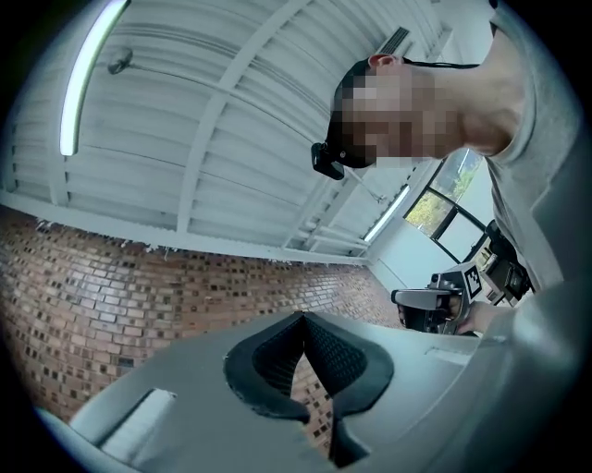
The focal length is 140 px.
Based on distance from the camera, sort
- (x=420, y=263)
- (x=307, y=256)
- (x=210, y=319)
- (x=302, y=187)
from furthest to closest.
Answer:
(x=420, y=263) > (x=307, y=256) > (x=302, y=187) > (x=210, y=319)

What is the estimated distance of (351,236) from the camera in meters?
2.63

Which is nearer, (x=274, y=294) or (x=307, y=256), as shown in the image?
(x=274, y=294)

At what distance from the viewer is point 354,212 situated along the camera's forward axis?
2.23 meters

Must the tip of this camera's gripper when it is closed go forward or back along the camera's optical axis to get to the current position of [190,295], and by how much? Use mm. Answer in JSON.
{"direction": "forward", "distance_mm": 678}

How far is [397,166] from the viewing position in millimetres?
2017

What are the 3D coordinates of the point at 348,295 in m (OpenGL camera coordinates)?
(0.680, -0.790, -1.763)

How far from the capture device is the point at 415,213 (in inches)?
99.48

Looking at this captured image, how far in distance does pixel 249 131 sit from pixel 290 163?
0.53 metres

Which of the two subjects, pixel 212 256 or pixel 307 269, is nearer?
pixel 212 256

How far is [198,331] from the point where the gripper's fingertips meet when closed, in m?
0.97

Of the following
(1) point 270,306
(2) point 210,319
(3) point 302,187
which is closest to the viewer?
(2) point 210,319

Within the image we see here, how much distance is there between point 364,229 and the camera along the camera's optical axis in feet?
8.88

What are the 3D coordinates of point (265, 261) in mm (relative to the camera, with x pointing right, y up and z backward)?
(-356, -271, -1497)

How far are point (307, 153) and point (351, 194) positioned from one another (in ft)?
2.71

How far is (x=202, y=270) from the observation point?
996 millimetres

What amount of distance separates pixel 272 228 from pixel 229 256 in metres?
0.73

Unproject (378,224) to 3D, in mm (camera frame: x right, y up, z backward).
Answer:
(1667, 278, -2654)

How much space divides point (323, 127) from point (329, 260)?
6.115ft

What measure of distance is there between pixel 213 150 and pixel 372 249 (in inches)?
132.74

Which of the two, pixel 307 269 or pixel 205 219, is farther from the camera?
pixel 307 269

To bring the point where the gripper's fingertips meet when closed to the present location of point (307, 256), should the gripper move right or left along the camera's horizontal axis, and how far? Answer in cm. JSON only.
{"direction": "right", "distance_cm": 12.1}

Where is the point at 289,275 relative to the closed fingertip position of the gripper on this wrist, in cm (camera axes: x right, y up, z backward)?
(-11.0, -37.3, -140.1)

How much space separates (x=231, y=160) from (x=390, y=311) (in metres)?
3.06

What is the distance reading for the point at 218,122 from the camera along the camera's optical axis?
2.941 ft

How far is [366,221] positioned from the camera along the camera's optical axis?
2550mm

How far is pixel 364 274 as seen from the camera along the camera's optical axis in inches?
101.91
